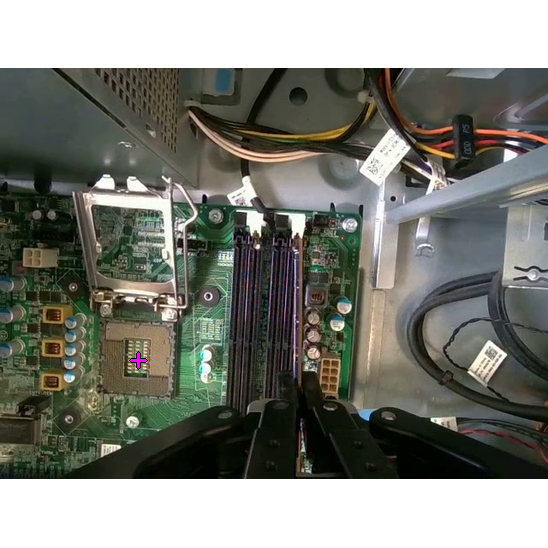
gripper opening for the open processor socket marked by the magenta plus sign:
4.0 cm.
